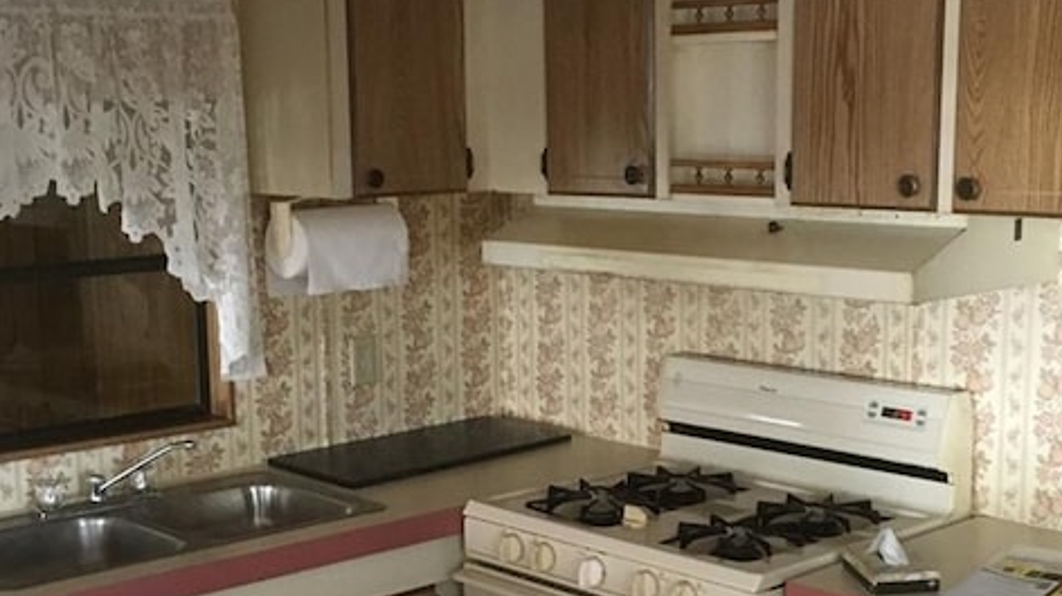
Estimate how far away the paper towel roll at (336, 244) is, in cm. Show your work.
Edge pixels: (264, 250), (409, 248)
Physical size ~ 31.8 cm
Size in the image = sqrt((409 - 264)**2 + (250 - 248)**2) = 145 px
Focal length ~ 1610 px
Depth = focal length * physical size / size in the image = 1610 * 31.8 / 145 = 353.1 cm
